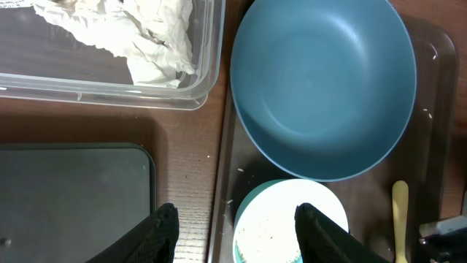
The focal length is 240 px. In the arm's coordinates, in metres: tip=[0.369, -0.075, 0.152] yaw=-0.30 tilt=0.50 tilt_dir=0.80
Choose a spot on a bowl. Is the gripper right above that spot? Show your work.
Bowl: at (323, 66)
Spot straight below the gripper: (196, 161)
Offset right in the image: about 0.144 m
Offset up in the image: about 0.109 m
Image right, in the arm's axes = (cos(yaw), sin(yaw)) = (cos(-0.30), sin(-0.30)) = (0.955, -0.296)
Image up, in the arm's axes = (-sin(yaw), cos(yaw)) = (0.296, 0.955)
Move = offset right * image right + offset up * image up = 0.144 * (0.955, -0.296) + 0.109 * (0.296, 0.955) = (0.170, 0.061) m
Goal = tip + move = (0.369, -0.075) + (0.170, 0.061) = (0.539, -0.014) m
Distance to move = sqrt(0.170^2 + 0.061^2) = 0.181 m
Lined up (within 0.02 m)? 0.181 >= 0.02, so no
